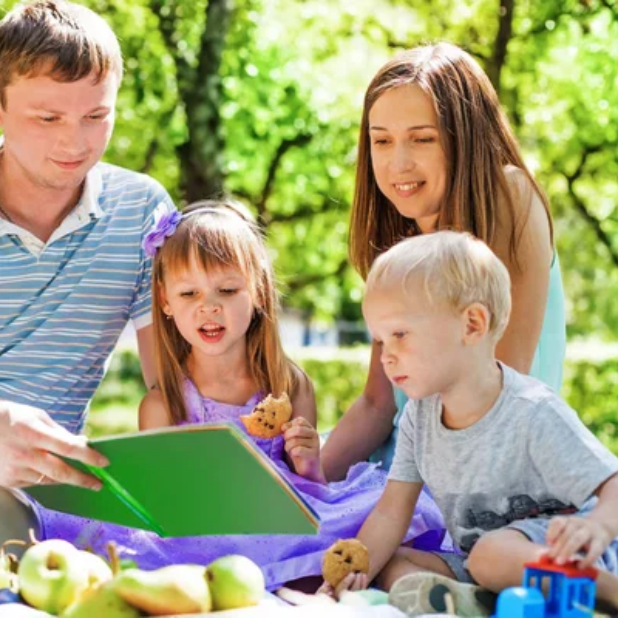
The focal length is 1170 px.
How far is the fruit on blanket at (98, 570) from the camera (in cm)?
250.6
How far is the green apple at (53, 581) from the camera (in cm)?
245.1
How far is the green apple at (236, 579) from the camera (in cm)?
247.9
